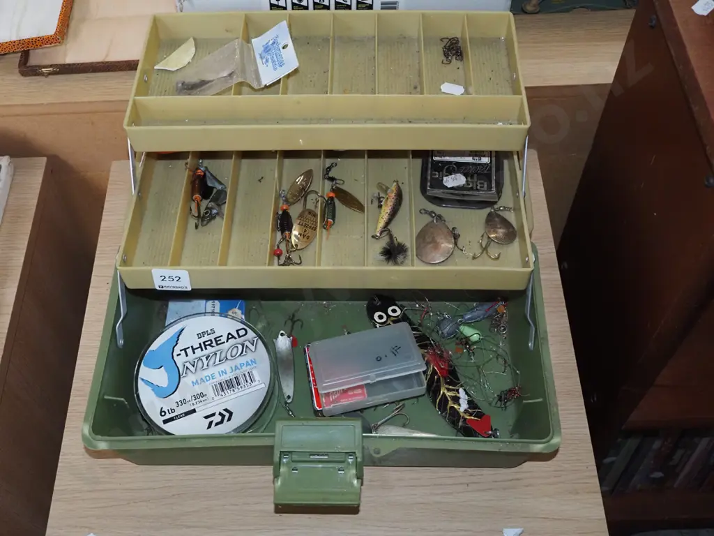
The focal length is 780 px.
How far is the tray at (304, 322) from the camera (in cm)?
59.0
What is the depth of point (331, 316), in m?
0.548
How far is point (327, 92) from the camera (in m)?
0.604
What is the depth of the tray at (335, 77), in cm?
61.8
